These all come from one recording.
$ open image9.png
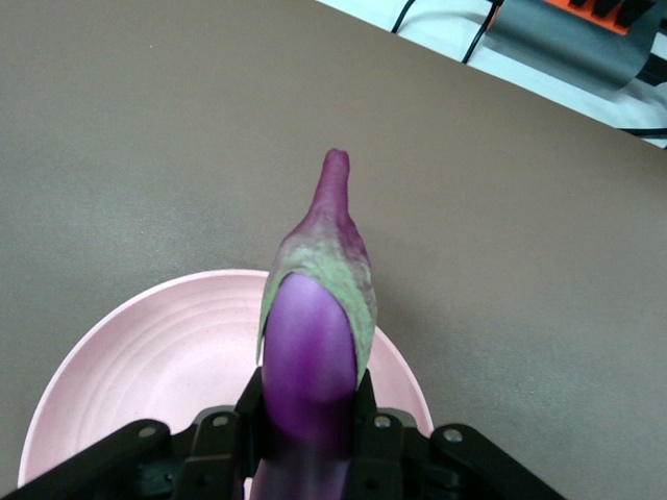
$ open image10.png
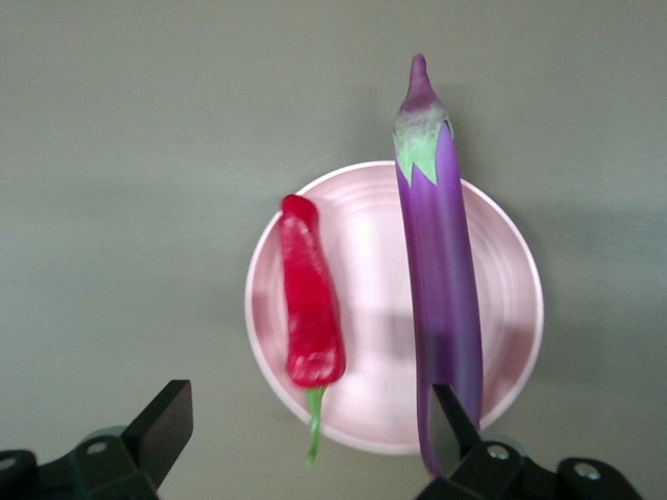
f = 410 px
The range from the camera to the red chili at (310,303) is 27.2 centimetres.
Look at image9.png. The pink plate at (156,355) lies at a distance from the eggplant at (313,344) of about 13.5 centimetres.
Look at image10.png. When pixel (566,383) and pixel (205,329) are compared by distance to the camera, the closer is pixel (566,383).
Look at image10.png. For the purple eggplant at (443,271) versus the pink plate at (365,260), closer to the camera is the purple eggplant.
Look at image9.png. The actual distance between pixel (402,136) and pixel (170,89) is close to 14.3 centimetres.
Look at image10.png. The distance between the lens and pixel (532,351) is 25.1 centimetres.
